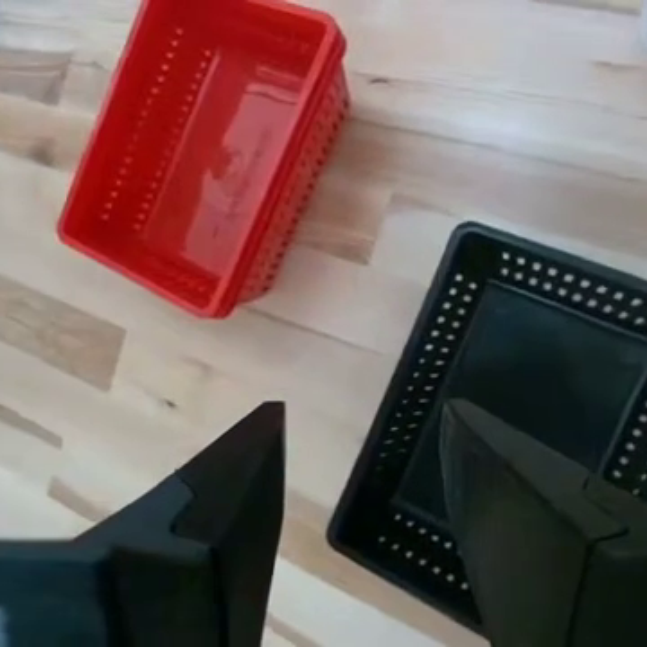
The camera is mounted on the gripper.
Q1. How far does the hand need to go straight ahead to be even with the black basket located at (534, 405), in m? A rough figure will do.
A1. 0.17

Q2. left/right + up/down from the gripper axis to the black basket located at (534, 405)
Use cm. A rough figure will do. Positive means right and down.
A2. [11, 9]

